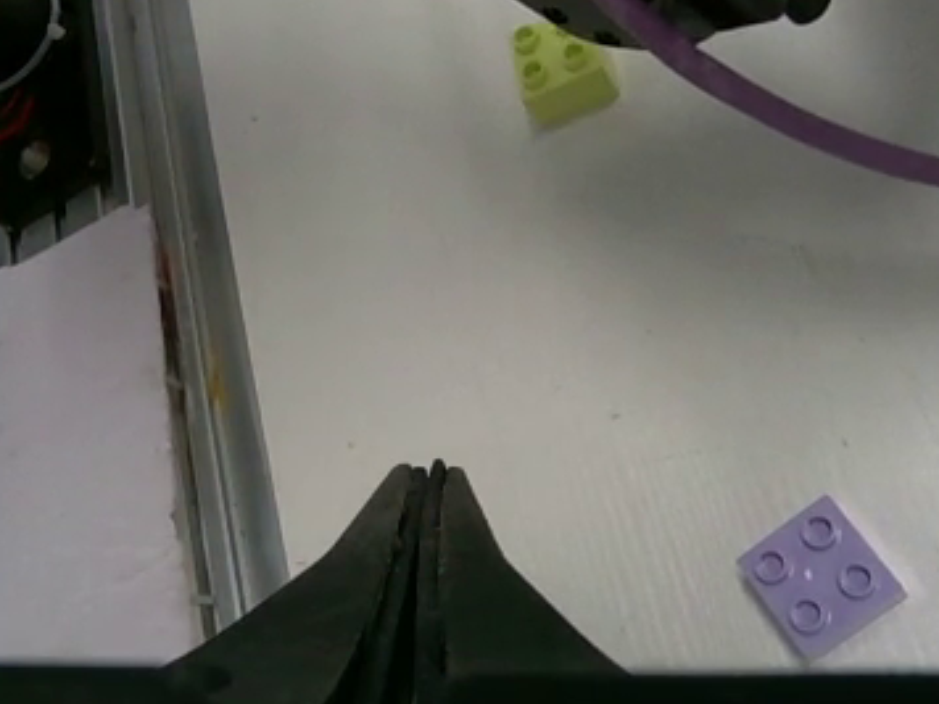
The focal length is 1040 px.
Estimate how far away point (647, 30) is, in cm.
22.3
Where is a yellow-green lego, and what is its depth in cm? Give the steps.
Location: (568, 83)
Endpoints: (520, 81), (606, 56)
Size in pixels = √((606 - 520)² + (81 - 56)²) = 90 px
Real size ≈ 3.1 cm
Depth = focal length × real size / size in pixels = 1040 × 3.1 / 90 = 35.8 cm
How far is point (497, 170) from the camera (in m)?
0.389
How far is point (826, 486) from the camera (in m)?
0.301
